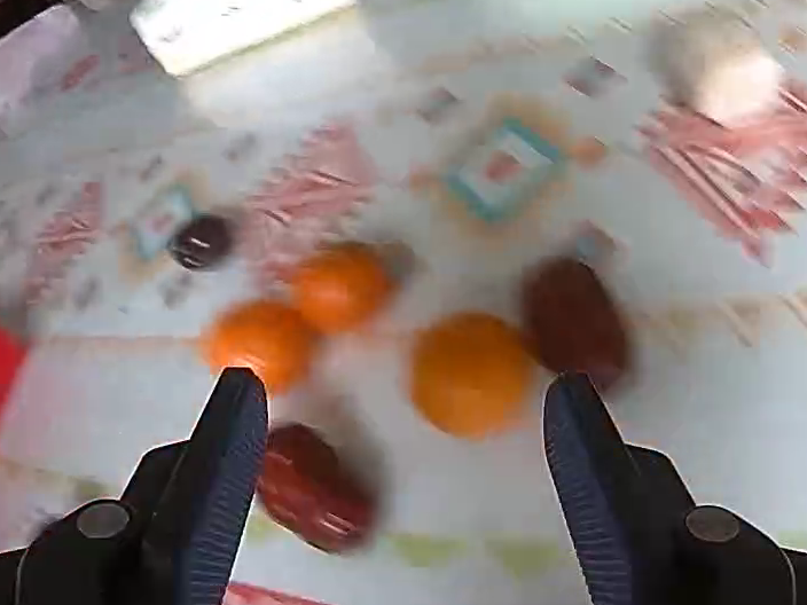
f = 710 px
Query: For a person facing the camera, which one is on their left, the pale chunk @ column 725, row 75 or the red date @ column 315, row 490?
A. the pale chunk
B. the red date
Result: A
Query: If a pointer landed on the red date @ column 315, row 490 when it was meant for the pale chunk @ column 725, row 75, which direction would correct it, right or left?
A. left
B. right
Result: B
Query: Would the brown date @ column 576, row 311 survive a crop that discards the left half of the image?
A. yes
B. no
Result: A
